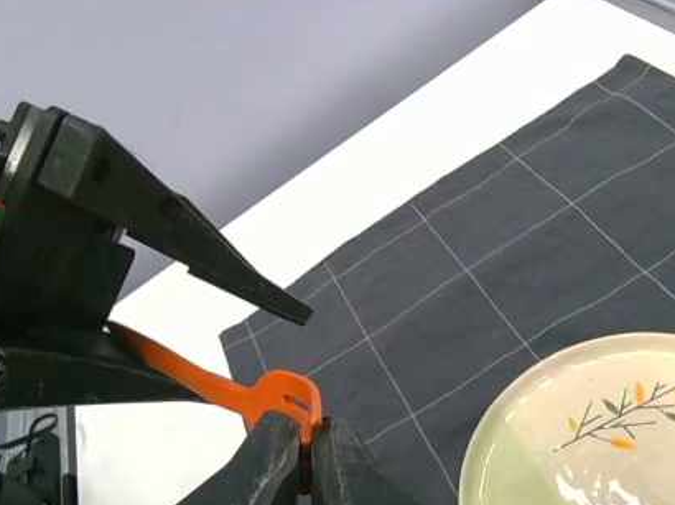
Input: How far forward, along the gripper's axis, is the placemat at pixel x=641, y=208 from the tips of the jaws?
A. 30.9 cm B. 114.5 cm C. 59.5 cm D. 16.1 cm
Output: A
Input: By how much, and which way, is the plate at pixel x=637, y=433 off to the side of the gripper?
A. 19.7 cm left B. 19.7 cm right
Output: B
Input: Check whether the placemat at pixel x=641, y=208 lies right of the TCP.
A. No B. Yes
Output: B
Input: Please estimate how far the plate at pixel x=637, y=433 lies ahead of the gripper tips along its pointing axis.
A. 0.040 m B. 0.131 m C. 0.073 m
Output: B
